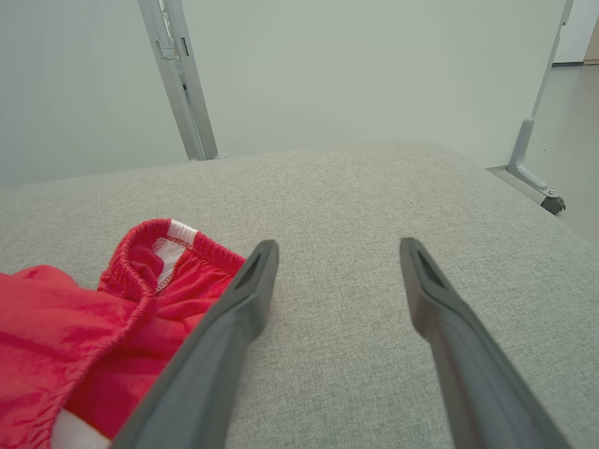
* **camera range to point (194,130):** 72.7 cm
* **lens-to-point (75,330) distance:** 16.3 cm
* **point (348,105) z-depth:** 75.8 cm
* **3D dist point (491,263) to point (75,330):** 28.9 cm
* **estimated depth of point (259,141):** 77.0 cm
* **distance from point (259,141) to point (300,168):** 40.0 cm
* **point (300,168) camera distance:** 40.5 cm
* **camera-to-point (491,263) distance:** 24.4 cm
